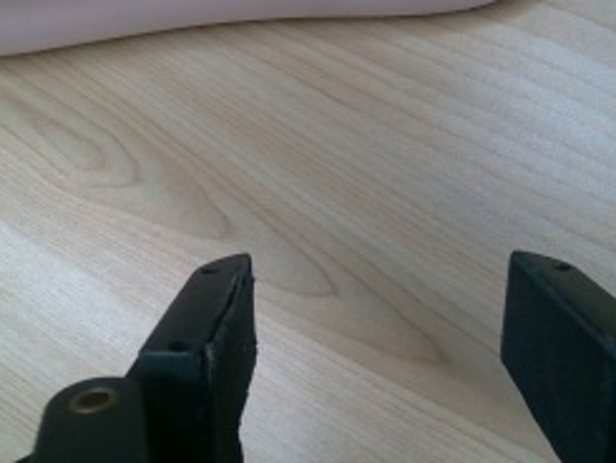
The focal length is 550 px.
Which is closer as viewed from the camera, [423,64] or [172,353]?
[172,353]

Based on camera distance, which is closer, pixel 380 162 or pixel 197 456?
pixel 197 456

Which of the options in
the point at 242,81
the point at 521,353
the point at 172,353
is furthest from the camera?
the point at 242,81

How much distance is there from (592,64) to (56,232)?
185 mm

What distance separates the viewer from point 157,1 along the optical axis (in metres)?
0.17

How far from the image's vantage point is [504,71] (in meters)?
0.18

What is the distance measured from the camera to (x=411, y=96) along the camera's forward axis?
17.9cm

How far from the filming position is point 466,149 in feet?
0.57

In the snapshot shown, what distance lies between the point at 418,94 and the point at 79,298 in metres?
0.13

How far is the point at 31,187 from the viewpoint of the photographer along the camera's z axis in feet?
0.63

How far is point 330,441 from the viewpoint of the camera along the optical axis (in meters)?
0.17

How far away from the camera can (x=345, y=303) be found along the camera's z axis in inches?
6.77

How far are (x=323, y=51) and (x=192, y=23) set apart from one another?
43 mm

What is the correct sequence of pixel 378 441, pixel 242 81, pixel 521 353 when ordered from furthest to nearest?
pixel 242 81
pixel 378 441
pixel 521 353

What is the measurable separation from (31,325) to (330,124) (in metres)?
0.12

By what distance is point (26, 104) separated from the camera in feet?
0.65

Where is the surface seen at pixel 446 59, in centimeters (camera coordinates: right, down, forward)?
(4.6, -5.6, 17.9)

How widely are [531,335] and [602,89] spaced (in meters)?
0.12

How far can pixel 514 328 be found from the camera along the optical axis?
99mm

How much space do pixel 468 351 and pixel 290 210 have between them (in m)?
0.07

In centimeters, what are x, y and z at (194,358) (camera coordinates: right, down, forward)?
(-1.4, 1.6, 7.0)

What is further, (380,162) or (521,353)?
(380,162)

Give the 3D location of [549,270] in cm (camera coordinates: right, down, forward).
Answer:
(4.1, 0.7, 9.0)
